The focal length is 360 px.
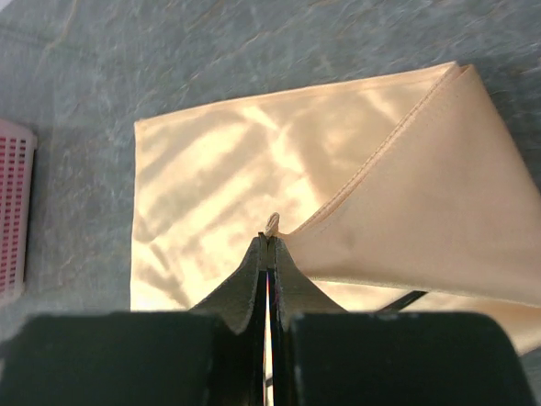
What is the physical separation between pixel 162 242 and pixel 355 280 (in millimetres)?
235

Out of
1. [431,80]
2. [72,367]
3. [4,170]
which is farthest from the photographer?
[4,170]

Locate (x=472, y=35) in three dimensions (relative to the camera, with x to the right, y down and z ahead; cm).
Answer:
(10.9, -9.0, 18.9)

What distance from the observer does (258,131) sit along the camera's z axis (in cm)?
27.9

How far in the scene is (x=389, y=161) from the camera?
0.626 ft

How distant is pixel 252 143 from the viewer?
0.283 m

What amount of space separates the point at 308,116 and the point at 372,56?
0.185 feet

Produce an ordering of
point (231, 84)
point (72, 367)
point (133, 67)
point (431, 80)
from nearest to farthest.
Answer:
1. point (72, 367)
2. point (431, 80)
3. point (231, 84)
4. point (133, 67)

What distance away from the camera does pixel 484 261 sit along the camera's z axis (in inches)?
6.80

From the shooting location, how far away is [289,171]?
261mm

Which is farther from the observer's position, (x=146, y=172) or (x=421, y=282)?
(x=146, y=172)

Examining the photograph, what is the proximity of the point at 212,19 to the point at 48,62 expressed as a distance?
0.360m

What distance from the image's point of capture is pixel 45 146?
53.6 centimetres

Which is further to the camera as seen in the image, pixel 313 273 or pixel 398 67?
pixel 398 67

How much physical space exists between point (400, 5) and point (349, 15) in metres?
0.034

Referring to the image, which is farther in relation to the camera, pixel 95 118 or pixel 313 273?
pixel 95 118

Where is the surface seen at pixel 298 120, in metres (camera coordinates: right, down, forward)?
(0.020, -0.059, 0.256)

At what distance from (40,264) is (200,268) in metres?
0.366

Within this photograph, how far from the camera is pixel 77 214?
470mm

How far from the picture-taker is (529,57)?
0.174 metres

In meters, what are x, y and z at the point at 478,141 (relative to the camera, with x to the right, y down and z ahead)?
(0.105, -0.031, 0.179)

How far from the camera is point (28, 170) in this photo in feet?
1.811

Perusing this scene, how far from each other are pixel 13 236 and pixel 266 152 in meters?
0.492
